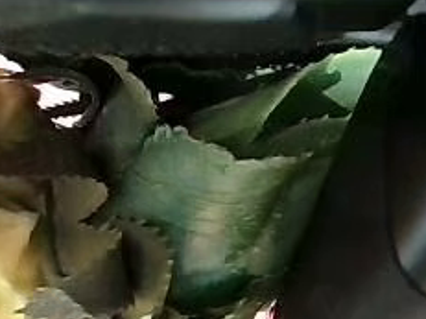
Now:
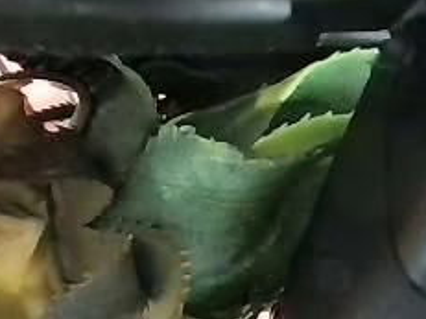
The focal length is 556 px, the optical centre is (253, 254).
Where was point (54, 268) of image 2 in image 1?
moved
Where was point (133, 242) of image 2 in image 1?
moved
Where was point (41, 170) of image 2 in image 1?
moved
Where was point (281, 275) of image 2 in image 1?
on the gripper
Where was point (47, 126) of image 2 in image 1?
moved
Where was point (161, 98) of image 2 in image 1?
moved
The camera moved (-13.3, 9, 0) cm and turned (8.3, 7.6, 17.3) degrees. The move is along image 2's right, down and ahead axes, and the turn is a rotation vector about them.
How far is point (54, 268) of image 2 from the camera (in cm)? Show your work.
In image 1: it moved, so can't triangulate
Estimated depth: about 8.6 cm
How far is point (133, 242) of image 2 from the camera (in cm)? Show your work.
In image 1: it moved, so can't triangulate
Estimated depth: about 8.4 cm
